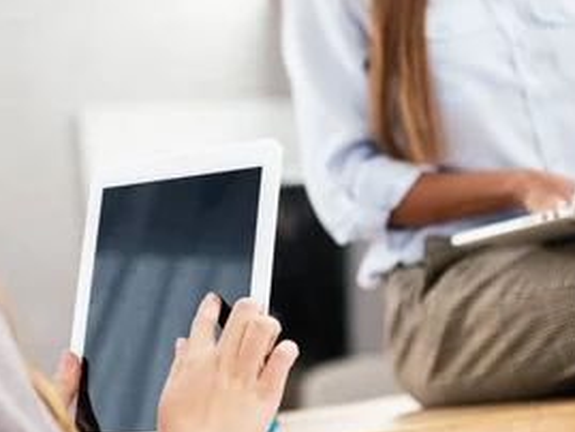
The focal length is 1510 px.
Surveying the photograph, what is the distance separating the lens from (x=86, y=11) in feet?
13.5

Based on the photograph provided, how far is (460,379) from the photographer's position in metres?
1.56

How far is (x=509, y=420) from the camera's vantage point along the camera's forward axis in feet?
4.45

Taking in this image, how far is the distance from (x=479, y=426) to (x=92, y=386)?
16.6 inches

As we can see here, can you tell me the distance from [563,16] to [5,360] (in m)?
1.28

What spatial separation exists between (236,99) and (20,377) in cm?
375

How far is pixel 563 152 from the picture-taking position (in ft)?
5.75

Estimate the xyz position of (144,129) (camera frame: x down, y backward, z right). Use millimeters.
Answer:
(-237, -4115, -392)

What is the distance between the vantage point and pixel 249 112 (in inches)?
174

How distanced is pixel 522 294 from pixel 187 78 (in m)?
2.89

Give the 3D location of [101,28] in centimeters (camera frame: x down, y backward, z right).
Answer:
(-52, -413, -51)

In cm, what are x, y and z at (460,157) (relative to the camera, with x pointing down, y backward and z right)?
(-7, -170, 19)

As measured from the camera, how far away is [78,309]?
107 cm

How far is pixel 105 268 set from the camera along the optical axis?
3.53 ft

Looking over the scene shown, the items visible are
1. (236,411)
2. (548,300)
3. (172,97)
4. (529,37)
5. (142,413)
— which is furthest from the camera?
(172,97)

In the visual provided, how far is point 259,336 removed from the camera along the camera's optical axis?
86 centimetres

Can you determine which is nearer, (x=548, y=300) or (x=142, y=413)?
(x=142, y=413)

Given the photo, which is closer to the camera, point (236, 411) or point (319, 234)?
point (236, 411)

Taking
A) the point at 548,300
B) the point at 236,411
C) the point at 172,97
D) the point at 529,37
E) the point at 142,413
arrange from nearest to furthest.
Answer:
the point at 236,411
the point at 142,413
the point at 548,300
the point at 529,37
the point at 172,97

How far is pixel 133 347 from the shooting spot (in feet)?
3.36

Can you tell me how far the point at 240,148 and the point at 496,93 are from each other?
0.74m

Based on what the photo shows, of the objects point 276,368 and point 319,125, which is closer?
point 276,368

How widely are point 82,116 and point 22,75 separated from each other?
0.19 metres
